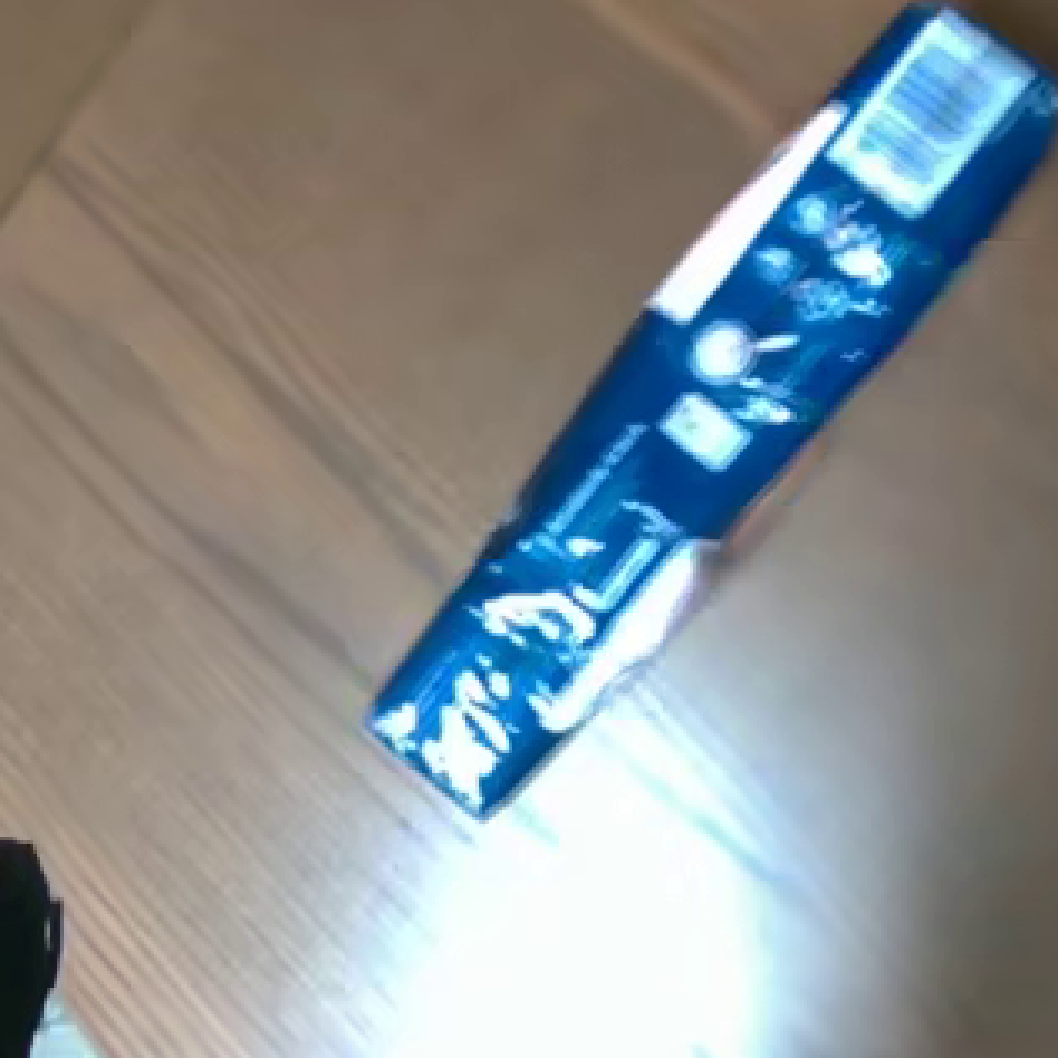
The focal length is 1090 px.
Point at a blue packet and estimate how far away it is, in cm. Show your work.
Position in the image: (815, 269)
Endpoints: (419, 767), (997, 42)
Apparent size = √((997 - 419)² + (767 - 42)²) = 927 px
Real size ≈ 26.1 cm
Distance = focal length × real size / apparent size = 1090 × 26.1 / 927 = 30.7 cm
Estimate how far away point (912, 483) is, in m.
0.36
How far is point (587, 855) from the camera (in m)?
0.40
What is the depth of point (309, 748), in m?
0.43
